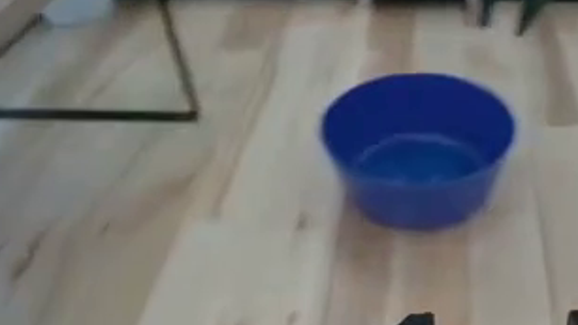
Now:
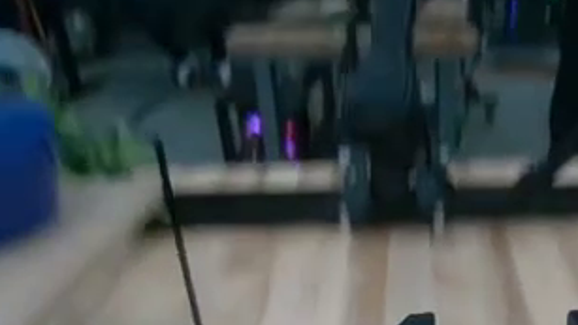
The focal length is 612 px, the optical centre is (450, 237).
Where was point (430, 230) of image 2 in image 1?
[464, 10]
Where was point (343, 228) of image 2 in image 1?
[362, 4]
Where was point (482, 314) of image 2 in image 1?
[522, 104]
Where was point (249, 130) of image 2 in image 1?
out of view
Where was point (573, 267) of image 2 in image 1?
out of view
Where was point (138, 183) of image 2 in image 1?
out of view
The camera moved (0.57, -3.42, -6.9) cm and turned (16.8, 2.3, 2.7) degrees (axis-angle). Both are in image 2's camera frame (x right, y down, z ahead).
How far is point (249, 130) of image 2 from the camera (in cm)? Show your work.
In image 1: out of view, so can't triangulate
Estimated depth ~ 260.9 cm
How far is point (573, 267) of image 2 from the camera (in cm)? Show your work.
In image 1: out of view, so can't triangulate
Estimated depth ~ 63.1 cm
